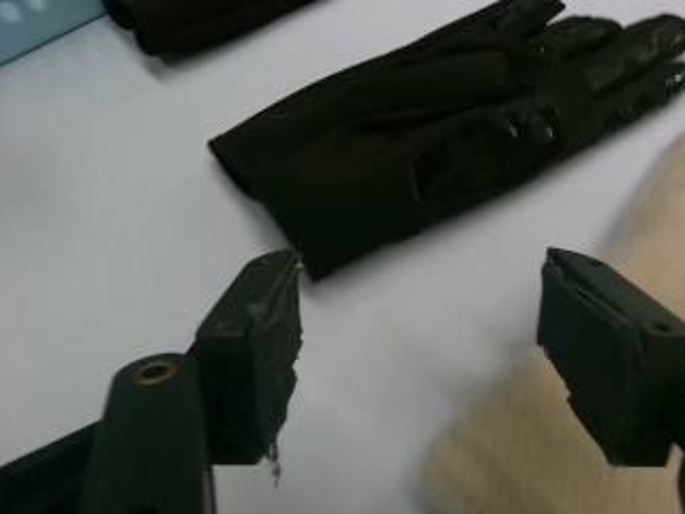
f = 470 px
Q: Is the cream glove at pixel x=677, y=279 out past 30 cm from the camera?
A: no
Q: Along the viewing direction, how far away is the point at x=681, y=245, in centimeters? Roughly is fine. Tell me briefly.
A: The point at x=681, y=245 is at a depth of 14 cm.
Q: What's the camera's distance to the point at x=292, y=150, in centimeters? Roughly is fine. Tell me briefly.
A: The point at x=292, y=150 has a depth from the camera of 19 cm.
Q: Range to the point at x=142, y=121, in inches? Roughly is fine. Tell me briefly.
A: The estimated depth of the point at x=142, y=121 from the camera is 9 in.
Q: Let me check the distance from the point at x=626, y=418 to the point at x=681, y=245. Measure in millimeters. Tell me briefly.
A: As the crow flies, the point at x=626, y=418 to the point at x=681, y=245 is 108 mm.
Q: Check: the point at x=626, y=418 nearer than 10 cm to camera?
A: yes
